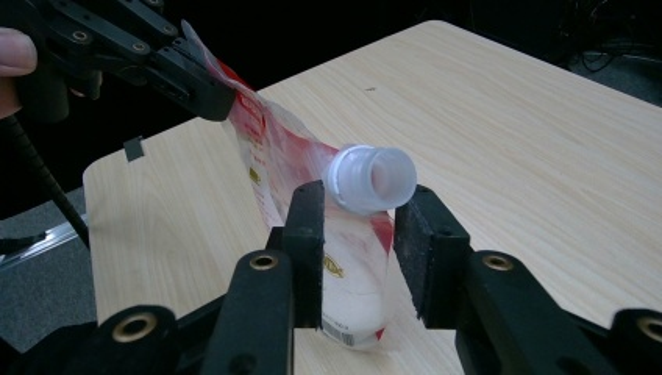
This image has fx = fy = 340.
Query: How far does the camera sit from the surface at [544, 119]?
A) 165mm B) 252mm C) 385mm D) 108mm
Result: C
Query: Between the surface at [205, 178] and the surface at [27, 105], what's closest to the camera?
A) the surface at [205, 178] B) the surface at [27, 105]
Result: B
Query: How far apart, point to point, are the surface at [605, 310] and the surface at [205, 178]?
A) 239mm B) 617mm C) 149mm D) 384mm
Result: D
